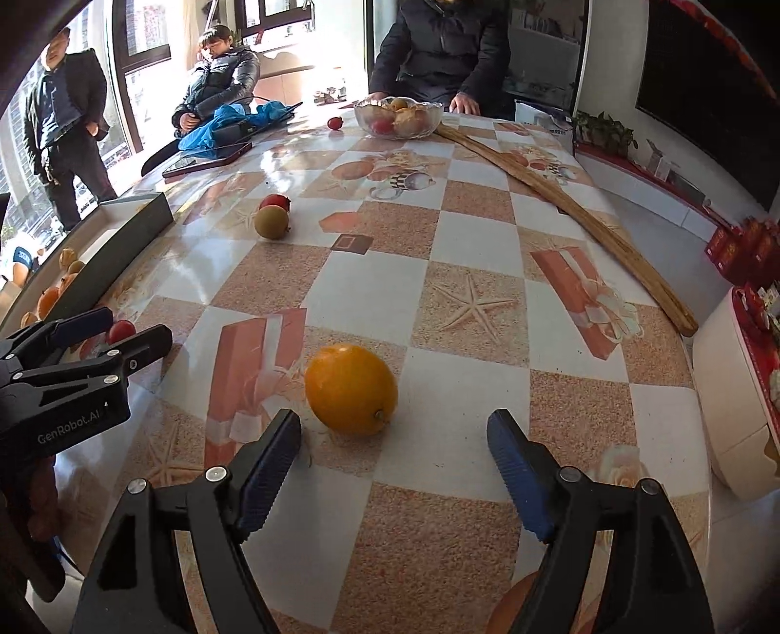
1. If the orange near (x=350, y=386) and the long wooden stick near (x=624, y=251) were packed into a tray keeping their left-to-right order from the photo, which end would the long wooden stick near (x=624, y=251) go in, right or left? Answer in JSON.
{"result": "right"}
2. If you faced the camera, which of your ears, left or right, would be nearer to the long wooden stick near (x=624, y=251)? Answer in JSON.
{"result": "left"}
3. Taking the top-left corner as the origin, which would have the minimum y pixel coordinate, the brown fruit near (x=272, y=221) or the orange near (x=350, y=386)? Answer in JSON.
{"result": "the brown fruit"}
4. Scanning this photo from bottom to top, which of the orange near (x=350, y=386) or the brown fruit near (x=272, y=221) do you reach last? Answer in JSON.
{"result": "the brown fruit"}
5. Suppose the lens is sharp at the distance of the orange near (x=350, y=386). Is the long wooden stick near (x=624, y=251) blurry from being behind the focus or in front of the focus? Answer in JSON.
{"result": "behind the focus"}
